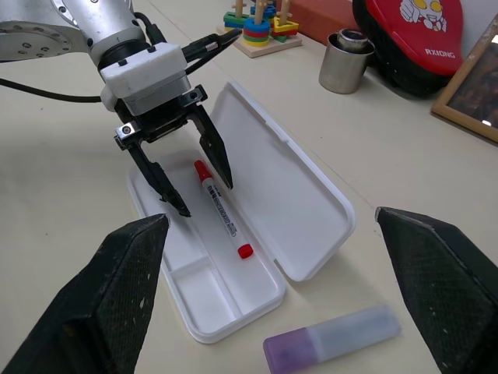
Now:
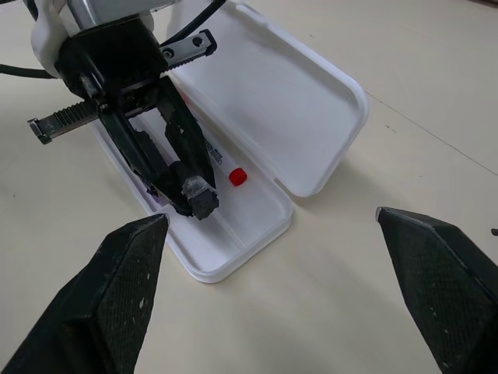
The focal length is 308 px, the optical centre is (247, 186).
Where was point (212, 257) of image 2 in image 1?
[210, 321]
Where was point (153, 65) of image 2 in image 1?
moved
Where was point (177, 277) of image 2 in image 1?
[178, 333]
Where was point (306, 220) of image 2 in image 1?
[296, 301]
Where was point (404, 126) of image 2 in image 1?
hidden
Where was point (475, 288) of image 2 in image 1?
on the gripper
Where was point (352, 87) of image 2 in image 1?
[345, 203]
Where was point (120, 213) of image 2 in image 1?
hidden
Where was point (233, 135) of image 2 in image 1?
[246, 215]
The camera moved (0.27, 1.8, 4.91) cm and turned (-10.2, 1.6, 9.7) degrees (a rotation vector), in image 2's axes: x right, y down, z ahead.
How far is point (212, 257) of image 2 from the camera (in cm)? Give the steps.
Match in image 1: (210, 321)
Lens distortion: small
Without the rotation = (210, 321) rotated by (10.2, -1.6, -9.7) degrees = (221, 265)
Disparity in x = 221 - 212 = 9 px, too small to triangulate
Estimated depth ≈ 21.6 cm
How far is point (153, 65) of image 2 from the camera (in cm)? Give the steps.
Match in image 1: it moved, so can't triangulate
Estimated depth ≈ 17.6 cm
